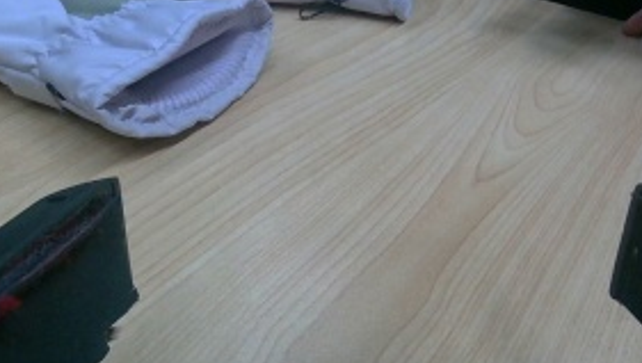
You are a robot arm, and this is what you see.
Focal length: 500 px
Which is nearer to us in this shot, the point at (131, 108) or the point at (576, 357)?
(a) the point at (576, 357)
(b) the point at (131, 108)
(a) the point at (576, 357)
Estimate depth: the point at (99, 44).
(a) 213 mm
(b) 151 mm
(a) 213 mm
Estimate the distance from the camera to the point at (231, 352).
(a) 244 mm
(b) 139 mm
(b) 139 mm
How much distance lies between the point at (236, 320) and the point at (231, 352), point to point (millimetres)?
10 mm.
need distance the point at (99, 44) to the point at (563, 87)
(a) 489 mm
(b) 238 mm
(b) 238 mm
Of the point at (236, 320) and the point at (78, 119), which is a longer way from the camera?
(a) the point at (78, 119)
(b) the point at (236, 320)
(a) the point at (78, 119)
